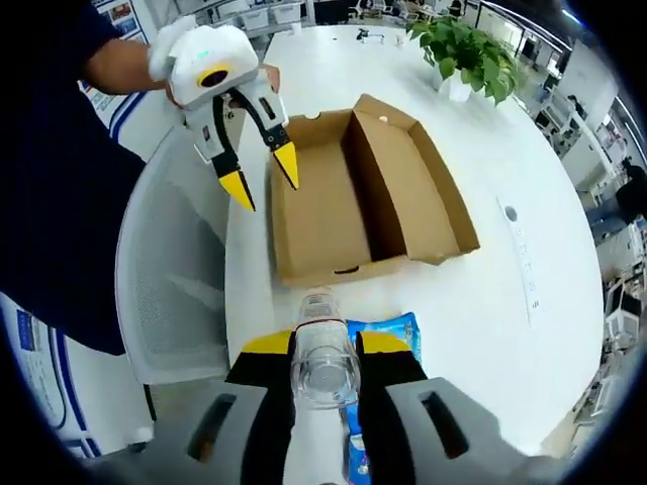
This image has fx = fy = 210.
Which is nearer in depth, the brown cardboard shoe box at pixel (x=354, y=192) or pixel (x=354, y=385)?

pixel (x=354, y=385)

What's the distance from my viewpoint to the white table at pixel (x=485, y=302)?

about 0.285 meters

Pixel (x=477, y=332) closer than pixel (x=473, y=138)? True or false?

true

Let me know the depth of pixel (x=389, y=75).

about 0.560 meters

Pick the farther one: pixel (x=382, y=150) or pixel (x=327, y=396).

pixel (x=382, y=150)

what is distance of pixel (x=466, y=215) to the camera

about 0.302 meters

